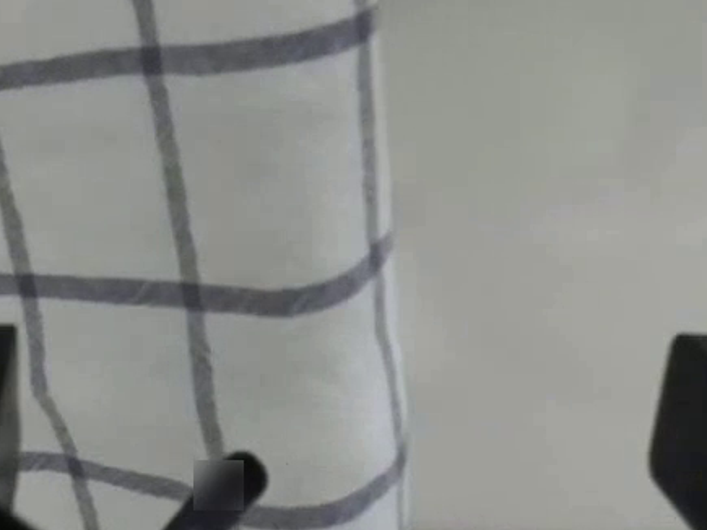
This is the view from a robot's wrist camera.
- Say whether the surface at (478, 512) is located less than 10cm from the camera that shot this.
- Nope
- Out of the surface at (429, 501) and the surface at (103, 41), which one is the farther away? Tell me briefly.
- The surface at (429, 501) is further.
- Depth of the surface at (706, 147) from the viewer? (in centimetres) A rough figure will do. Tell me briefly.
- About 20cm.
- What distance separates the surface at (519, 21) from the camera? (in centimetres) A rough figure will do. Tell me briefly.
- Roughly 19cm from the viewpoint.
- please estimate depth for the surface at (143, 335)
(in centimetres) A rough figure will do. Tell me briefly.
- I'd estimate 23cm.
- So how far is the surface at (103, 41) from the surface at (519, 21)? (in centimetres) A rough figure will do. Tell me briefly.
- Around 7cm.
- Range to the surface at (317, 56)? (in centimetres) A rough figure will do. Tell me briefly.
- I'd say 20cm.
